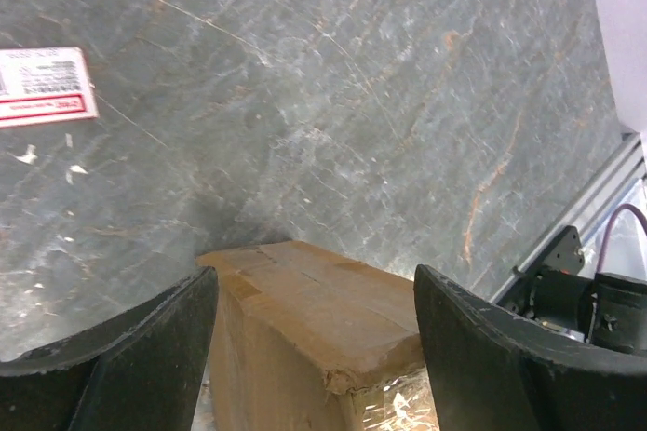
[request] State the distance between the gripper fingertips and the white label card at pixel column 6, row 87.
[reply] about 19.1 centimetres
